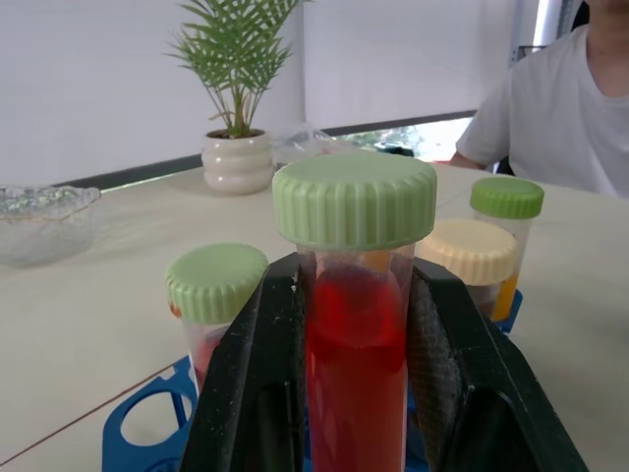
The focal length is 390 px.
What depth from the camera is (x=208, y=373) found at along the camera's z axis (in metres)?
0.061

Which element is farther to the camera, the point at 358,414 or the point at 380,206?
the point at 358,414

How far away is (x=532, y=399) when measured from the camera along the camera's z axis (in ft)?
0.190

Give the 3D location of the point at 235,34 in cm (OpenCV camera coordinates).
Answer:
(-9.3, -23.8, 45.6)

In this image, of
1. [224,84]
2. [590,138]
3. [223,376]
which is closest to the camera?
[223,376]

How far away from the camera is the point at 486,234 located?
0.149m

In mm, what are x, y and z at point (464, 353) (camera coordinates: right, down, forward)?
(24, 19, 61)

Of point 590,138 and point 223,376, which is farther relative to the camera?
point 590,138

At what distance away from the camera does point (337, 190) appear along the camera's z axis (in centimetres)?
6.6

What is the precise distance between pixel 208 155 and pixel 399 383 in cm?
49.7

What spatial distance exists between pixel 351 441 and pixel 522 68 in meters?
0.917

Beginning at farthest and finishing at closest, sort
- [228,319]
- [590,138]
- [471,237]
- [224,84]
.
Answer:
[590,138] > [224,84] > [471,237] > [228,319]

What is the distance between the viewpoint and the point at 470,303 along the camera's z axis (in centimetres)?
7.1

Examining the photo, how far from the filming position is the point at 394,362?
0.275 ft

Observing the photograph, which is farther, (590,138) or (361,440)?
(590,138)

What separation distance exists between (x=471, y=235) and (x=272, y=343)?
110 millimetres

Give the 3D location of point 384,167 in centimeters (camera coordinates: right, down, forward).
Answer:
(1.4, -1.3, 7.6)

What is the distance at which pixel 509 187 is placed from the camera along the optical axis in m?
0.196

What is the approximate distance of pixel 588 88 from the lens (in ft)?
2.295

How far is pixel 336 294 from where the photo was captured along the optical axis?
0.076 m

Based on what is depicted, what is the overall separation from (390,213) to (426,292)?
20mm

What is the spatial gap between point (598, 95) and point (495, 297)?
75.1 centimetres
